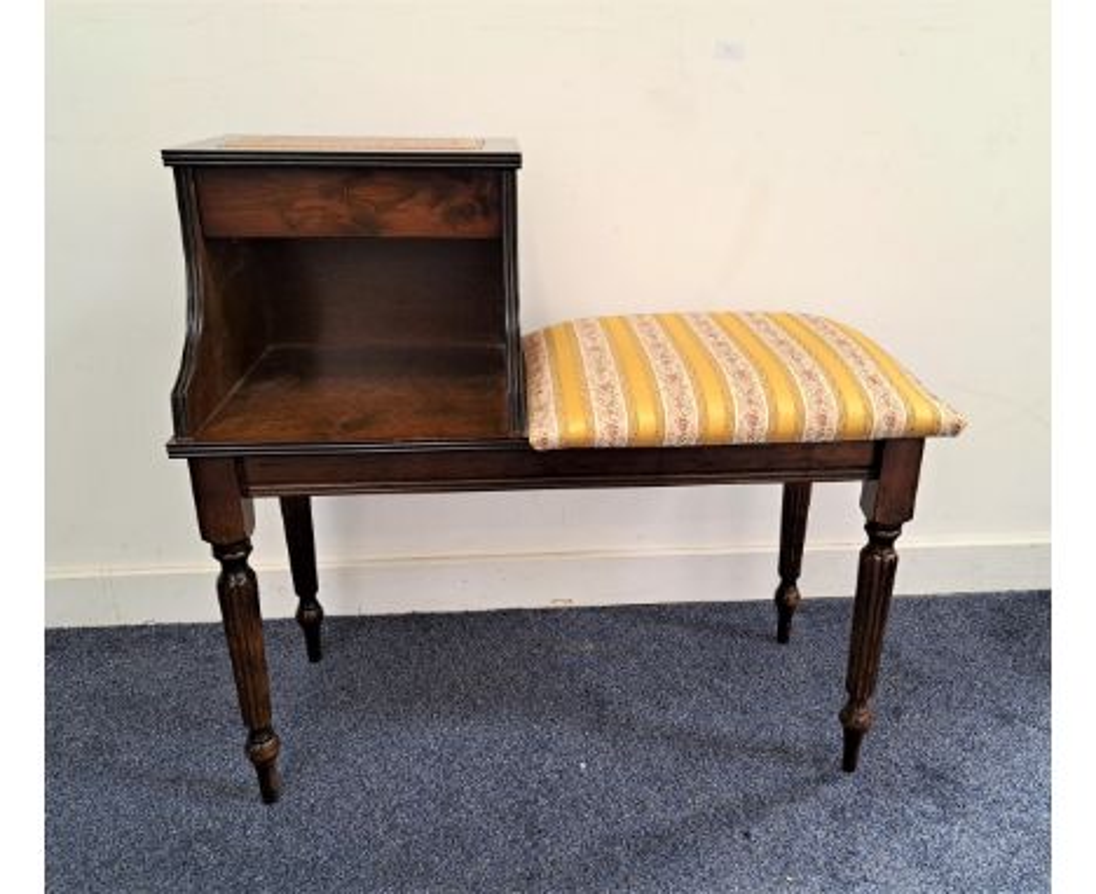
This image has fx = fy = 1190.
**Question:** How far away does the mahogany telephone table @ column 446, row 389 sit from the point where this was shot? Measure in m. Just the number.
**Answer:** 1.41

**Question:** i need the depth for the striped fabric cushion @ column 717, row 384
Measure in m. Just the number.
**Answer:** 1.31

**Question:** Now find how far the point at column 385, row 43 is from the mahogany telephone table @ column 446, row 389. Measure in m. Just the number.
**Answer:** 0.49

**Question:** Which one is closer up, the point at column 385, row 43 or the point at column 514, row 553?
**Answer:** point at column 385, row 43

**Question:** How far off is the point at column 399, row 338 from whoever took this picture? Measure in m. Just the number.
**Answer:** 1.57

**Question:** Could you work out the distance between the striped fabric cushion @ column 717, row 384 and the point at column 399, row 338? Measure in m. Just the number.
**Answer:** 0.47

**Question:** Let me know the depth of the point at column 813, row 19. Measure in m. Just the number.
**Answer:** 1.59

